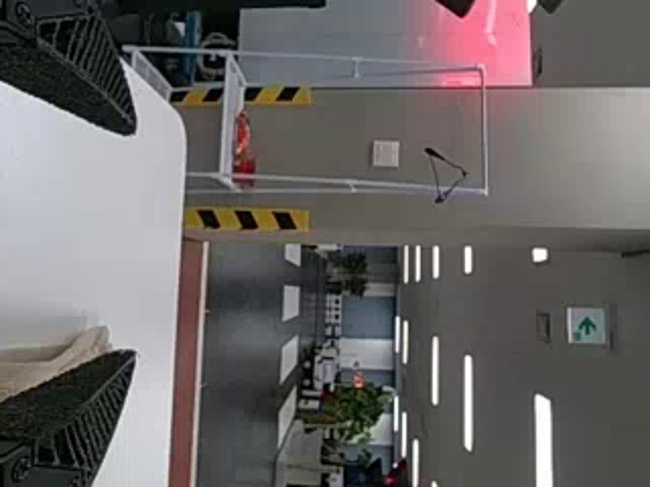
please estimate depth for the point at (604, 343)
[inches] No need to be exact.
Maybe 111 in.

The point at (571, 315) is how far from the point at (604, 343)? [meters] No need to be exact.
It's about 0.25 m.

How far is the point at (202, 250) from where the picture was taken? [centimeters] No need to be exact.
Somewhere near 304 cm.

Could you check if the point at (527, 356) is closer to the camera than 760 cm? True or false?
true

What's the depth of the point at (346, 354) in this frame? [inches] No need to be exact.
Approximately 462 in.

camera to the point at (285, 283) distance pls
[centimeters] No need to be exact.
Approximately 667 cm.

